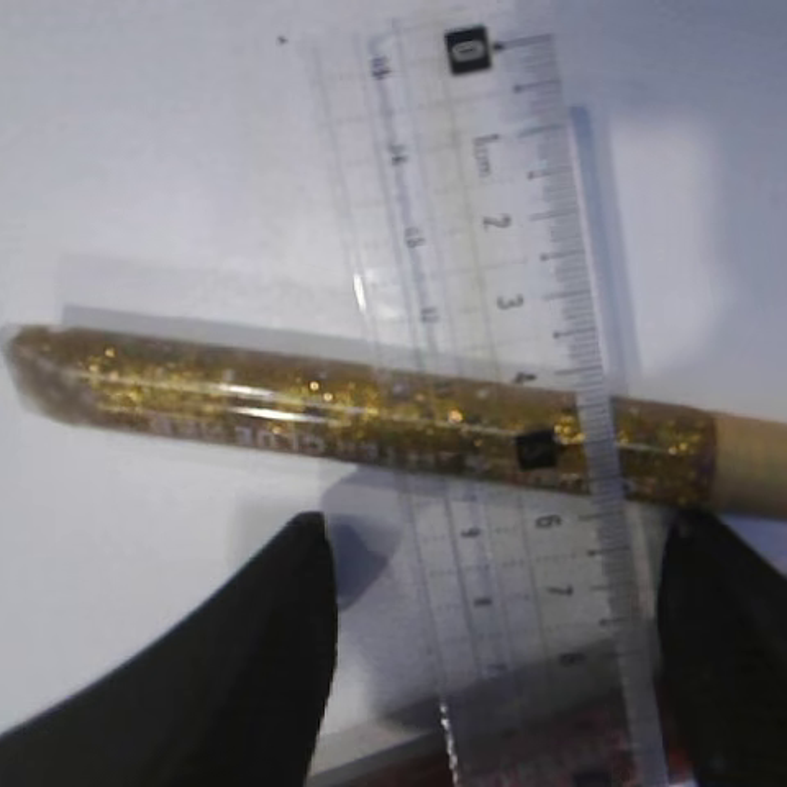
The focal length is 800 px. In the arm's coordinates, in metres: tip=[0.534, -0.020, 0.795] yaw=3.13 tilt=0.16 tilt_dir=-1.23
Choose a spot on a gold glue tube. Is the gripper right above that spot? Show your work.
Gold glue tube: at (412, 422)
Where the gripper would land: (494, 531)
Gap right in the picture ≈ -0.010 m
Gap up in the picture ≈ 0.021 m
Picture right, in the arm's axes = (cos(yaw), sin(yaw)) = (cos(3.13), sin(3.13)) = (-1.000, 0.012)
Picture up, in the arm's axes = (-sin(yaw), cos(yaw)) = (-0.012, -1.000)
Move = gap right × picture right + gap up × picture up = -0.010 × (-1.000, 0.012) + 0.021 × (-0.012, -1.000) = (0.010, -0.021) m
Target = tip + move = (0.534, -0.020) + (0.010, -0.021) = (0.544, -0.041) m
Length of the move = √(0.010² + (-0.021)²) = 0.023 m
Lined up (within 0.02 m)? 0.023 ≥ 0.02, so no
